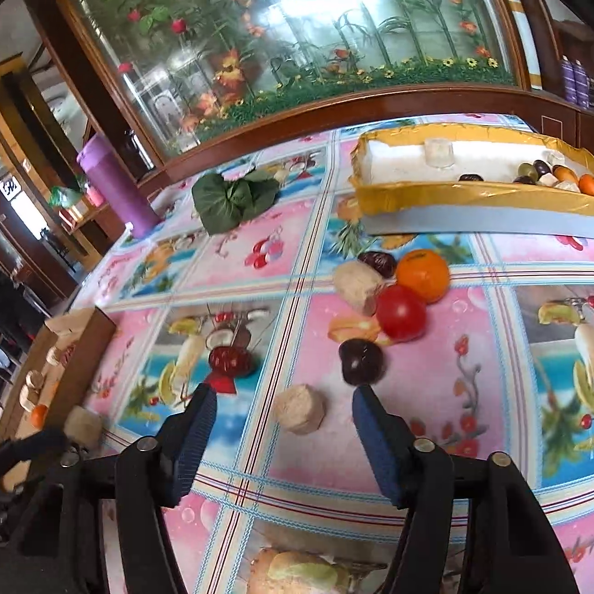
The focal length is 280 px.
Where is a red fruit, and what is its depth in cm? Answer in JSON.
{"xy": [400, 308], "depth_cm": 13.9}
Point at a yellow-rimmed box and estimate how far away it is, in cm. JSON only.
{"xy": [402, 194], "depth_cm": 17.1}
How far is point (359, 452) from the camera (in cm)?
12.3
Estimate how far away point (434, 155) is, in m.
0.24
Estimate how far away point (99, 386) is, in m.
0.24
